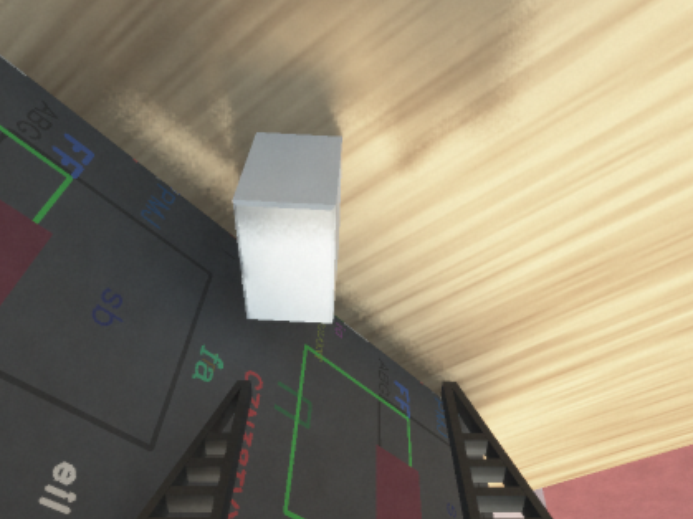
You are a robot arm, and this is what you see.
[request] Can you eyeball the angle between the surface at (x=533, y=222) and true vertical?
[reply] 90°
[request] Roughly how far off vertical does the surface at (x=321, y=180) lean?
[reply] 0°
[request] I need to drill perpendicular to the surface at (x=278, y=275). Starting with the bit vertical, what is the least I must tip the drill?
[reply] 0°
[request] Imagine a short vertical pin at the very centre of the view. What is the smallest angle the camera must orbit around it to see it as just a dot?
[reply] 42°
